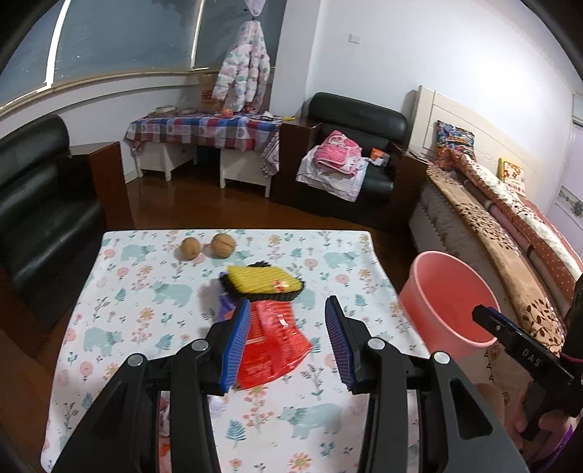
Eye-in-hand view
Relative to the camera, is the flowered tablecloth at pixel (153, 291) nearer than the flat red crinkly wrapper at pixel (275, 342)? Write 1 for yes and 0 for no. 0
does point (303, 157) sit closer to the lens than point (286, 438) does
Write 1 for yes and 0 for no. 0
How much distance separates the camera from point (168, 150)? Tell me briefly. 148.8cm, roughly.
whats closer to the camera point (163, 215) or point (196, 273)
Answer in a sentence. It looks like point (196, 273) is nearer.
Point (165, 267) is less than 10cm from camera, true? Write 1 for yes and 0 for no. 0
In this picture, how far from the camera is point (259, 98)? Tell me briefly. 144.5cm from the camera.
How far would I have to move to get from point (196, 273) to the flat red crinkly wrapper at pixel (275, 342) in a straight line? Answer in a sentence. They're about 17.5cm apart.
